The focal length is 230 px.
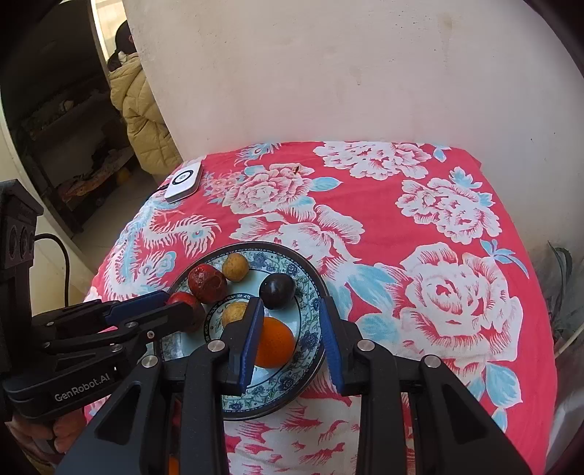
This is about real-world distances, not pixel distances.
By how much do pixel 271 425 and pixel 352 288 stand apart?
118 mm

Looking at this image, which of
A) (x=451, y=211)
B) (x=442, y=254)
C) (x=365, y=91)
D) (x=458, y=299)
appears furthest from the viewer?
(x=365, y=91)

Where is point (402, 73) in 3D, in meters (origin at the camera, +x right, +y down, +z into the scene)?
(0.157, -0.246, 0.222)

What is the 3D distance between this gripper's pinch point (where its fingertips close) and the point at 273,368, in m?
0.048

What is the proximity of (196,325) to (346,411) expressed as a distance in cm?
12.5

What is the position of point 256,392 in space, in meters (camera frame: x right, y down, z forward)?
(-0.024, 0.096, 0.124)

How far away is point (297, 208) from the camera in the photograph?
0.242 metres

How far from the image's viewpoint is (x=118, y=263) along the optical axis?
0.826 feet

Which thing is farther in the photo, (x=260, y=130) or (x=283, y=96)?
(x=260, y=130)

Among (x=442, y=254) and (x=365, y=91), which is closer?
(x=442, y=254)

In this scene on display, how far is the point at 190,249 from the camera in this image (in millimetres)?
237

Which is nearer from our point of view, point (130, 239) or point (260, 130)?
point (130, 239)

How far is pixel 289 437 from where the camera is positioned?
0.104 m

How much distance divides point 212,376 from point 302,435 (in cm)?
9.2

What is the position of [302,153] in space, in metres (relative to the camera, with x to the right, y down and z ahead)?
(0.014, -0.145, 0.330)

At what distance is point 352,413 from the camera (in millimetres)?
107

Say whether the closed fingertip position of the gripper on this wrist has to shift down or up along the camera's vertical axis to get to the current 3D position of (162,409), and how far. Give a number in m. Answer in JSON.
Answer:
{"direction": "down", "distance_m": 0.018}

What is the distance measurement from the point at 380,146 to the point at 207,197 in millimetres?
273

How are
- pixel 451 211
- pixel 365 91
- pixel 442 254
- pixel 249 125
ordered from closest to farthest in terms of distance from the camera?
pixel 442 254 < pixel 451 211 < pixel 365 91 < pixel 249 125

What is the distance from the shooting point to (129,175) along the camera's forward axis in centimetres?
217.8

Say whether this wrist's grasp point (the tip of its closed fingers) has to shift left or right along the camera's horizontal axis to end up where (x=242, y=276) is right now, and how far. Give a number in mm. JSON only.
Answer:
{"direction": "left", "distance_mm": 42}

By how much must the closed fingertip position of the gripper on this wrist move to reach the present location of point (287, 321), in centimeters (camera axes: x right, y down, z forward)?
(-0.5, 1.8, 2.8)

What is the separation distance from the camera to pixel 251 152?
364 mm

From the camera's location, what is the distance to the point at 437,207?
0.205 m

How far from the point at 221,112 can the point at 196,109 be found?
0.053m

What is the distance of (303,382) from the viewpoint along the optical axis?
11.6 centimetres
